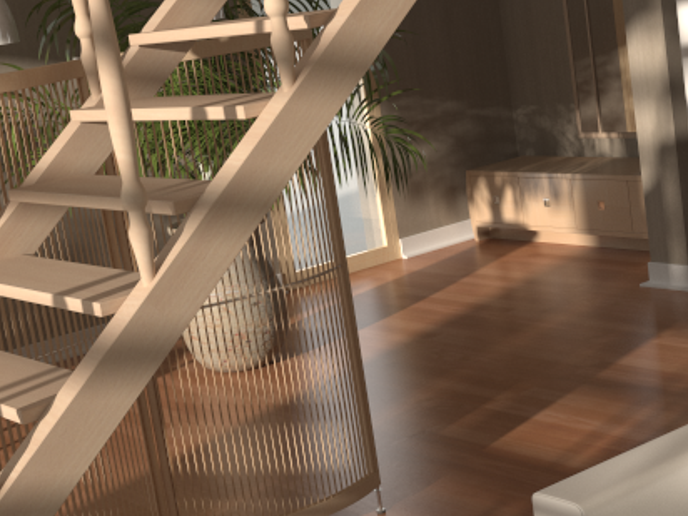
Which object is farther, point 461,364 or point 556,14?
point 556,14

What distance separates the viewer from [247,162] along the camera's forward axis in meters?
3.19

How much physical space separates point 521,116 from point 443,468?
15.5ft

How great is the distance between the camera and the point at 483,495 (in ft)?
16.3

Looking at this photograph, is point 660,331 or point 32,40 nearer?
point 660,331

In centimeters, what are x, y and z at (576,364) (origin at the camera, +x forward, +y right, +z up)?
(633, 100, -46)

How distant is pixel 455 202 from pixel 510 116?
2.39 ft

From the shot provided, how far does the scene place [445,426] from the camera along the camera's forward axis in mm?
5773

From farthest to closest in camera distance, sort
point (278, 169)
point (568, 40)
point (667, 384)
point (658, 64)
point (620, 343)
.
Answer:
point (568, 40) → point (658, 64) → point (620, 343) → point (667, 384) → point (278, 169)

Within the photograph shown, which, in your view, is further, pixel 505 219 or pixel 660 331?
pixel 505 219

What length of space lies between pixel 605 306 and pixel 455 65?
2646 millimetres

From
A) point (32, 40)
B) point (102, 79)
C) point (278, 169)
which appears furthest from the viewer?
point (32, 40)

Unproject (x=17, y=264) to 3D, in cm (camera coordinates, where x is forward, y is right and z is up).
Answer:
(373, -81, -2)

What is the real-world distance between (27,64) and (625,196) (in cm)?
332

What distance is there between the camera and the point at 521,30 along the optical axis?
945 centimetres

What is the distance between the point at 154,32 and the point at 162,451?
1.33 meters

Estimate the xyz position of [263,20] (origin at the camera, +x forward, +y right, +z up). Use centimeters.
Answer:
(349, -19, 56)

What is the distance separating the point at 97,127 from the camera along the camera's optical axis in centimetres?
400

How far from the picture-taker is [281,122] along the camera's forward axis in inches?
127

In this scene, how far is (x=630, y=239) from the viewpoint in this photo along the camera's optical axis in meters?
8.45

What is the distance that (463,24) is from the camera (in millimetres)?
9408

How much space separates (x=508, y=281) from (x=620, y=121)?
1459 mm

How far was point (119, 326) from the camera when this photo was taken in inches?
120
